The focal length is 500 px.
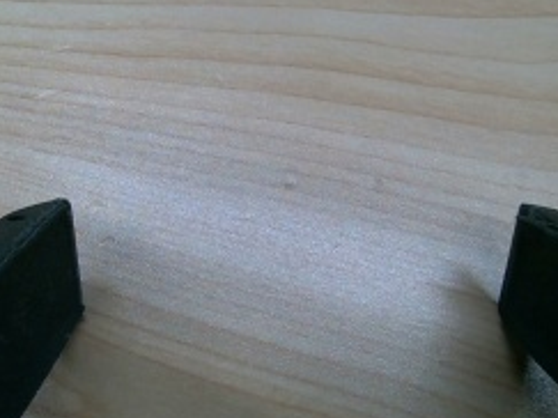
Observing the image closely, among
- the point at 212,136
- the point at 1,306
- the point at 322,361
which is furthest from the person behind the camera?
the point at 212,136

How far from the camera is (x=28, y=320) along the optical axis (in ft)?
0.23

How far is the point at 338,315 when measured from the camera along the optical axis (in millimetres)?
99

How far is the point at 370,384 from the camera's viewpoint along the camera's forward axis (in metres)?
0.09

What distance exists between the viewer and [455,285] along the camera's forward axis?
104 millimetres

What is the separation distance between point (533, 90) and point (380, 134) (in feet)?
0.14

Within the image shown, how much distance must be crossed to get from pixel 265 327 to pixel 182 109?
5.6cm

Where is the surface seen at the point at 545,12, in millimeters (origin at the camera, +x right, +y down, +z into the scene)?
(73, -54, 141)

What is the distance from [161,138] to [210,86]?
0.75 inches

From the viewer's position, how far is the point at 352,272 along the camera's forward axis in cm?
10.4

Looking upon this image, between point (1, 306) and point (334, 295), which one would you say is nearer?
point (1, 306)

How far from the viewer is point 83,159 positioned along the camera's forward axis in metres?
0.11

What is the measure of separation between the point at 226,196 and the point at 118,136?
0.03 metres

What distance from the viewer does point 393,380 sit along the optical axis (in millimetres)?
95

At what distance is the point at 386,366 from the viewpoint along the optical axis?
0.314 ft

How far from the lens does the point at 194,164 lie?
11.3 cm

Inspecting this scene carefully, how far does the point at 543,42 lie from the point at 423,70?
0.114 feet

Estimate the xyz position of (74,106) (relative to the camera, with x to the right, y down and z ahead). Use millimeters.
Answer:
(-50, -25, 119)

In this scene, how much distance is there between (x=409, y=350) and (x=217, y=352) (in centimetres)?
3.7

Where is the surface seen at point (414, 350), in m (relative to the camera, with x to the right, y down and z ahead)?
(0.026, 0.027, 0.097)

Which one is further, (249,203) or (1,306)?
(249,203)

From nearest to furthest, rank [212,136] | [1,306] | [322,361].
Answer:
1. [1,306]
2. [322,361]
3. [212,136]

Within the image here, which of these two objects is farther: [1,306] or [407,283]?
[407,283]
